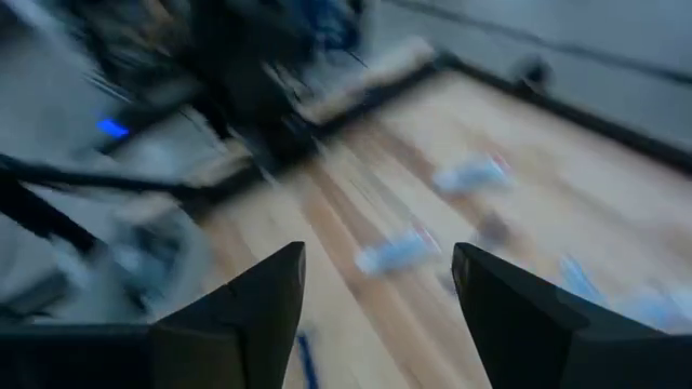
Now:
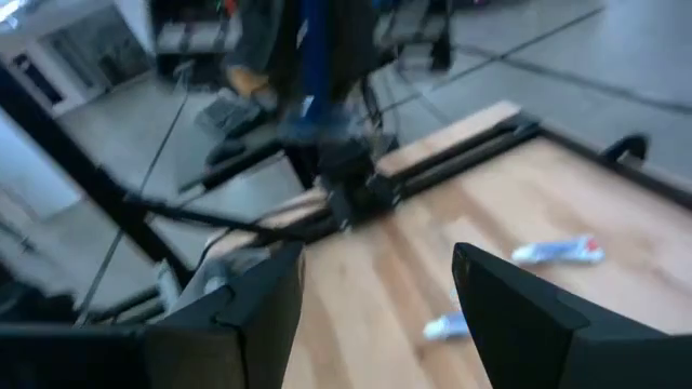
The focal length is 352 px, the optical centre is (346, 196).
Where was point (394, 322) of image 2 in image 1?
[326, 262]
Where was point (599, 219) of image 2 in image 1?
[508, 142]
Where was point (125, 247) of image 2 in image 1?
[24, 236]
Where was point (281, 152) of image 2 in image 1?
[187, 106]
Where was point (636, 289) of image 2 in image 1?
[540, 199]
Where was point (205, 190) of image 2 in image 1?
[108, 155]
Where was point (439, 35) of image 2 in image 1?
moved
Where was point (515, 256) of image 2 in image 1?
[438, 184]
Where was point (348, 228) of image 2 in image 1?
[272, 176]
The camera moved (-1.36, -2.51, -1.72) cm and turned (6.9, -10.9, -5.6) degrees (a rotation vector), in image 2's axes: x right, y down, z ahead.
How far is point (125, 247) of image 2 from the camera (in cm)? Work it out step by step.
In image 1: (24, 236)
Lens distortion: small
Corrected for the turn = (24, 236) rotated by (-6.9, 10.9, 5.6) degrees = (123, 246)
Shift in x = 123 - 125 = -2 px, too small to triangulate
Depth by eye ≈ 297.9 cm
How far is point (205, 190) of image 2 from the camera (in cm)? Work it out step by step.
In image 1: (108, 155)
Lens distortion: small
Corrected for the turn = (108, 155) rotated by (-6.9, 10.9, 5.6) degrees = (200, 182)
Shift in y = 182 - 190 = -8 px, too small to triangulate
Depth by eye ≈ 98.1 cm
